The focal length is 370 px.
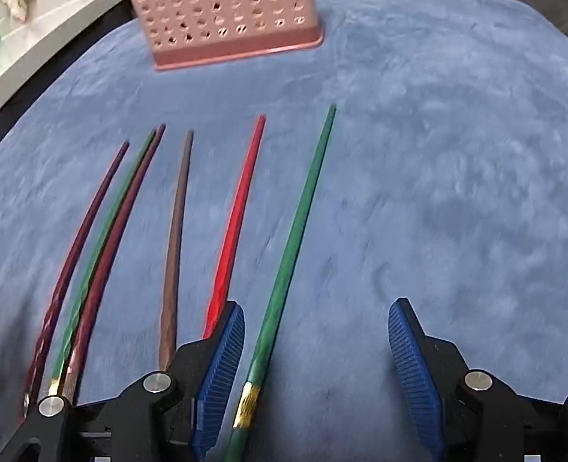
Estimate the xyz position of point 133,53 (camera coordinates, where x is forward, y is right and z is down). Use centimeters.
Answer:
(42.0, -20.3, -23.0)

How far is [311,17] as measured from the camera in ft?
1.028

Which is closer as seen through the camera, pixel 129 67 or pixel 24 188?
pixel 24 188

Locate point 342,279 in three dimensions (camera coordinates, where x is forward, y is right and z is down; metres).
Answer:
(0.180, 0.028, 0.024)

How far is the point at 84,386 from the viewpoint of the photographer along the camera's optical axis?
166 millimetres

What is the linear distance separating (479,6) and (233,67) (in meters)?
0.328

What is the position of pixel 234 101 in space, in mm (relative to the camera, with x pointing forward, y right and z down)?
(293, -42, -106)

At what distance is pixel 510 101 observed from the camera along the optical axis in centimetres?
24.0

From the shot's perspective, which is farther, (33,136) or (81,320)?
(33,136)

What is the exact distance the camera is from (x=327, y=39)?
34.1 centimetres

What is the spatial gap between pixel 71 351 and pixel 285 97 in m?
0.236

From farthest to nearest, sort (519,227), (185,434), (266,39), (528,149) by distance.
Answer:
(266,39), (528,149), (519,227), (185,434)

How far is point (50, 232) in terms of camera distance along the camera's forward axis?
0.239m

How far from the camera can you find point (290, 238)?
0.200 m

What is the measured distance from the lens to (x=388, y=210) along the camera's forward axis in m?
0.199

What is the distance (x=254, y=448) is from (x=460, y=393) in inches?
4.00

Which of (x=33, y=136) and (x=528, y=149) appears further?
(x=33, y=136)

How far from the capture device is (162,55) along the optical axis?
1.157 ft

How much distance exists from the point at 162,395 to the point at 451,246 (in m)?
0.156

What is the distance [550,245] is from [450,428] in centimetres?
15.2

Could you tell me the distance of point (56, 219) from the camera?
247mm

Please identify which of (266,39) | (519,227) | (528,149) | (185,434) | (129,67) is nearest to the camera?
(185,434)

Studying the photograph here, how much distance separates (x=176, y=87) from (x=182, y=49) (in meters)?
0.051
